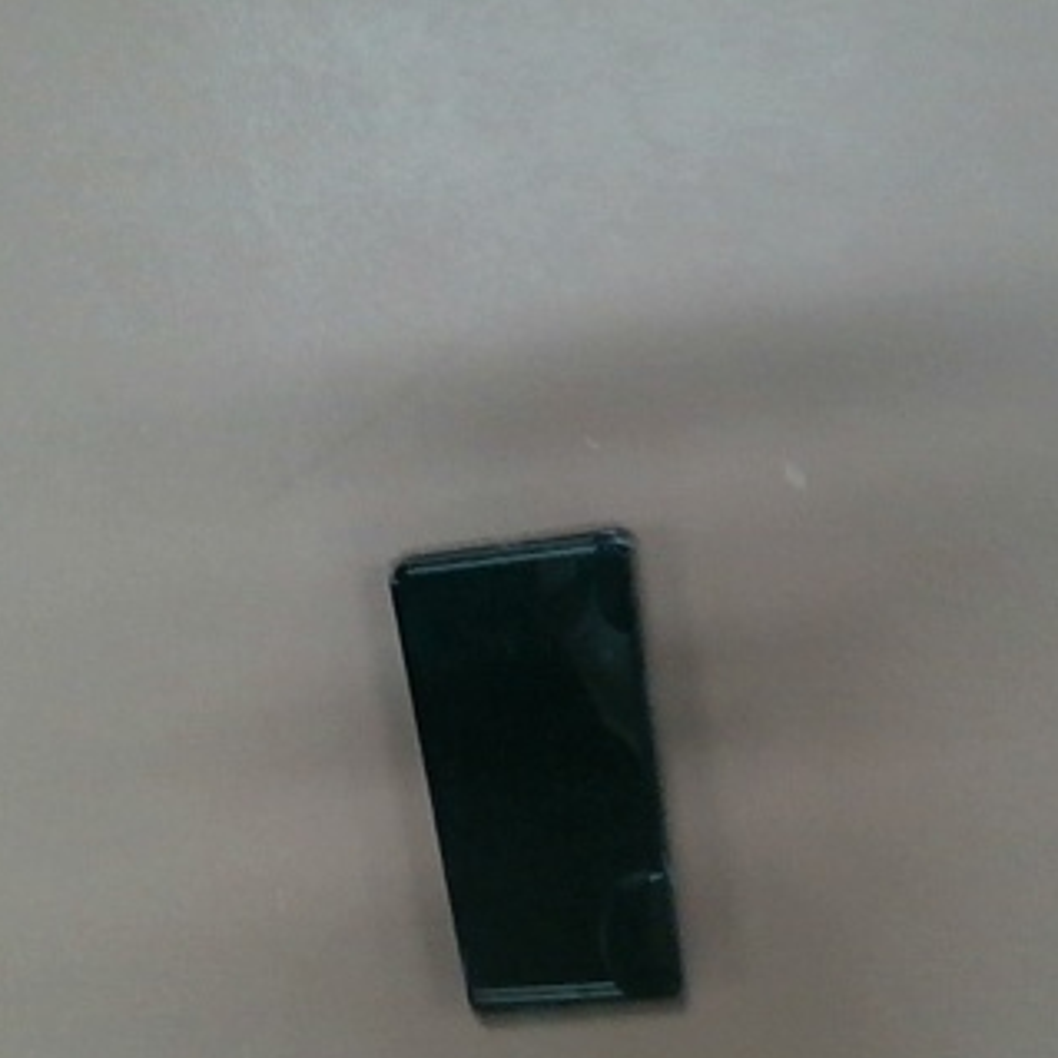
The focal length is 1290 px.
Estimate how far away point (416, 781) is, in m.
0.41
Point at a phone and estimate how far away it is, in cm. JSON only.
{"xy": [519, 635], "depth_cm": 38.0}
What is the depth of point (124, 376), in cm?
36.5
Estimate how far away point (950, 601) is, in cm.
38.1
